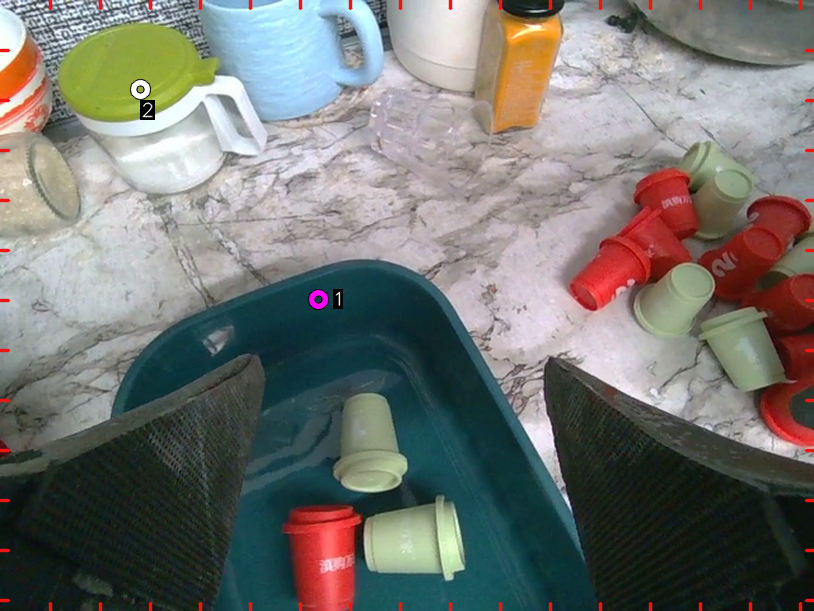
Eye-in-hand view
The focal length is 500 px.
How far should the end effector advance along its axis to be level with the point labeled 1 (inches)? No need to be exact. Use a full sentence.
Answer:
For the fingertips to be even with the point labeled 1, the arm must advance 4 inches.
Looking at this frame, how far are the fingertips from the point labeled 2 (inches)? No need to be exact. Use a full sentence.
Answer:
The distance separating the point labeled 2 from the fingertips is 10 inches.
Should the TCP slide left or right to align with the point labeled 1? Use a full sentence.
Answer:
To line up with the point labeled 1, the gripper must shift left.
